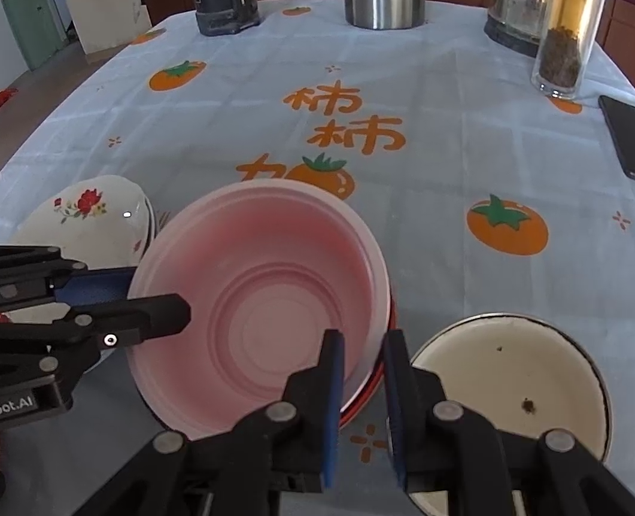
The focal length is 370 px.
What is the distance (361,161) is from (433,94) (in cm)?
13.7

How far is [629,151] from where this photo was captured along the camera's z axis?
0.867ft

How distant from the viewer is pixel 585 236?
0.734ft

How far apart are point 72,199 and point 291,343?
0.787ft

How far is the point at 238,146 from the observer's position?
32.7 centimetres

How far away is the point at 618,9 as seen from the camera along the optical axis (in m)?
1.162

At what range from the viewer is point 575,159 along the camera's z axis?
0.271 m

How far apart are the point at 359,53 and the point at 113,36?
3709mm

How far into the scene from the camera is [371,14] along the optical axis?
45.7 cm

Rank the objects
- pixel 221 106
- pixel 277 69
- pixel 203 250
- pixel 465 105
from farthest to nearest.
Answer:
pixel 277 69, pixel 221 106, pixel 465 105, pixel 203 250

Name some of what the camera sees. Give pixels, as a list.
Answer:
- glass tea bottle (572, 14)

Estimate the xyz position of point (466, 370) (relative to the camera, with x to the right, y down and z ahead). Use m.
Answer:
(0.081, 0.063, 0.184)

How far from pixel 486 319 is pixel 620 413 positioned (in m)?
0.121

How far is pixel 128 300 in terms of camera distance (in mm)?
136

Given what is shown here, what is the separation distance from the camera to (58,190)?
342 mm

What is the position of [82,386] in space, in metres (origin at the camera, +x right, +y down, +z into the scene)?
(-0.166, 0.089, 0.206)

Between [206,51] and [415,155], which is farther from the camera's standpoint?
[206,51]

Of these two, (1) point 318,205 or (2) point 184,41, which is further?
(2) point 184,41
